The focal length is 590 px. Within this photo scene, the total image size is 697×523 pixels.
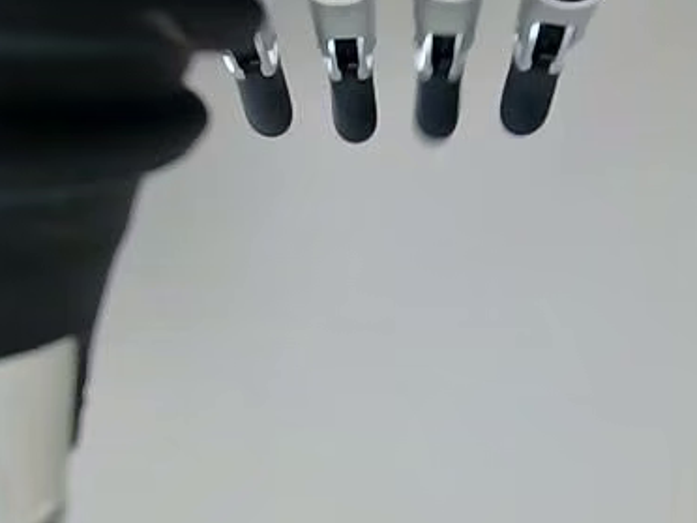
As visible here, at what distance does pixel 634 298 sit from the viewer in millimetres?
441

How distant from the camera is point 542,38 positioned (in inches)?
6.08

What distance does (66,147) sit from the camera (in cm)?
5.8

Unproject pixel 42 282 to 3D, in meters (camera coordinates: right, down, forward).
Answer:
(-0.036, 0.002, 0.071)

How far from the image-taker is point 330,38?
152mm

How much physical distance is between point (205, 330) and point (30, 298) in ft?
1.418

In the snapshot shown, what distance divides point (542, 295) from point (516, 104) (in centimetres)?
27.6

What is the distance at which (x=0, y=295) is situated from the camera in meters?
0.064

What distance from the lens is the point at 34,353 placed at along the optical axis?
7.7 cm

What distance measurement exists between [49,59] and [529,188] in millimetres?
423

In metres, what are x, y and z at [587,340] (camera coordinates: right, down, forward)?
(0.181, 0.059, 0.447)

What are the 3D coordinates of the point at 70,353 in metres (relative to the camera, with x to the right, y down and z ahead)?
(-0.037, 0.012, 0.082)

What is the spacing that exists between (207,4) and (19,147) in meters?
0.022

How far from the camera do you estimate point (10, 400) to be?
2.95 inches

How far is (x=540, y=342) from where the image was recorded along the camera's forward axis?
452 mm

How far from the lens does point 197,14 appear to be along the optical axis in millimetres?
59
